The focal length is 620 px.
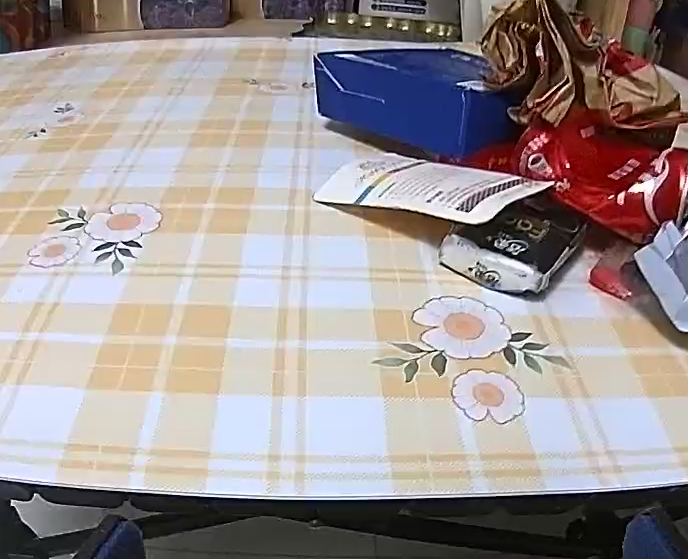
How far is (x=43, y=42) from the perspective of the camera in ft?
2.508

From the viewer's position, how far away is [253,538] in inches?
26.82

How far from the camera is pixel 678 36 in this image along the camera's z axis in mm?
725

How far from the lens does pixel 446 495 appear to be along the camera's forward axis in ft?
0.582

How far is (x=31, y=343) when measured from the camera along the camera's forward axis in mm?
220

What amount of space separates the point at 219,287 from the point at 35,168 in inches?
7.15

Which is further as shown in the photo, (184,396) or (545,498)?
(184,396)

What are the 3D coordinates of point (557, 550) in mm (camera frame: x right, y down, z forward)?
(133, 168, 342)

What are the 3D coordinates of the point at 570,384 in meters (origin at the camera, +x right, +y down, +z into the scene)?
(0.086, 0.039, 0.221)

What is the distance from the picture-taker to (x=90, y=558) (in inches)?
3.40

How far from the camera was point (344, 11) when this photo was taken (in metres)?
0.871

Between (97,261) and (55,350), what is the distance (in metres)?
0.061

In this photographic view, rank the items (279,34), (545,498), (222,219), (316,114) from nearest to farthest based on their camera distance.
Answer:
(545,498) → (222,219) → (316,114) → (279,34)

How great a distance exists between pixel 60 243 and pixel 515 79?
250 mm

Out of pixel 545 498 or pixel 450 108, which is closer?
pixel 545 498

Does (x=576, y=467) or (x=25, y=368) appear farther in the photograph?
(x=25, y=368)

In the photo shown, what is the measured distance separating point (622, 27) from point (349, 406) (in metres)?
0.643

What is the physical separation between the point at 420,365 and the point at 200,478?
0.299 feet

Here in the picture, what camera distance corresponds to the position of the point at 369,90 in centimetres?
36.0

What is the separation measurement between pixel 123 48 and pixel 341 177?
0.387 meters

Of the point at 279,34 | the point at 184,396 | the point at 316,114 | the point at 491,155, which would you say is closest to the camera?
the point at 184,396

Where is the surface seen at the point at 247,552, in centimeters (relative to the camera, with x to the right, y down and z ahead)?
(-11.7, 31.6, 66.5)

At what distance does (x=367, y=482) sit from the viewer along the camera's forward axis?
0.589 feet
